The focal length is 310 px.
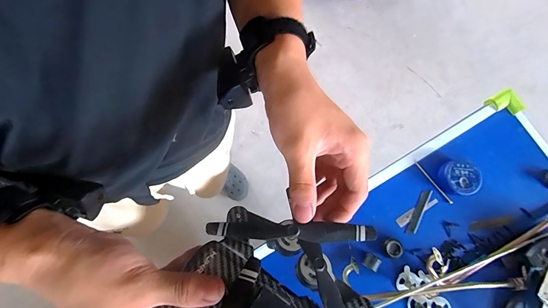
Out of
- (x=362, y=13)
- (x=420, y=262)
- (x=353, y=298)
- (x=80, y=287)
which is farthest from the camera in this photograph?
(x=362, y=13)

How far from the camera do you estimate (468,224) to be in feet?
2.080

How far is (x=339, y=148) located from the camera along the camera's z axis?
0.251 meters

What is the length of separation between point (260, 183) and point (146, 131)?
3.455ft

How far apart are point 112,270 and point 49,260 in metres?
0.043

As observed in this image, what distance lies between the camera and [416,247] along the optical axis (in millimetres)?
617

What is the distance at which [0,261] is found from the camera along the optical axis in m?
0.217

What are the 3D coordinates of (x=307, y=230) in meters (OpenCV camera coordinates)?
(0.028, 0.064, 0.262)

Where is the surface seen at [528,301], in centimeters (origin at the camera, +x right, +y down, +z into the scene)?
(47.9, 27.8, 58.8)

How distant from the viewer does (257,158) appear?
1.417 metres

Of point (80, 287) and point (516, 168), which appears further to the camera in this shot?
point (516, 168)

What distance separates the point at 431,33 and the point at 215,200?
1.372 metres

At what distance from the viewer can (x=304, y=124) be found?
240 millimetres

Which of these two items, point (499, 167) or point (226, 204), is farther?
point (226, 204)

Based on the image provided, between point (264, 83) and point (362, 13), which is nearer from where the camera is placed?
point (264, 83)

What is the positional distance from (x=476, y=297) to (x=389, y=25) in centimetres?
136.3

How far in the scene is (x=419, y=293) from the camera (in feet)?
1.975

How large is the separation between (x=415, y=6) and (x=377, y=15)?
258mm

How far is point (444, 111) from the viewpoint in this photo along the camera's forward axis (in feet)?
4.859

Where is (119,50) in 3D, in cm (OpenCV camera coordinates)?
(-11.8, -7.9, 23.4)

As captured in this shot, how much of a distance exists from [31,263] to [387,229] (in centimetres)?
58.5

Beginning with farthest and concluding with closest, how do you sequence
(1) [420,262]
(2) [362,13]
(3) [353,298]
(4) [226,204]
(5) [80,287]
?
1. (2) [362,13]
2. (4) [226,204]
3. (1) [420,262]
4. (3) [353,298]
5. (5) [80,287]

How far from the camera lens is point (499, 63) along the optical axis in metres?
1.630
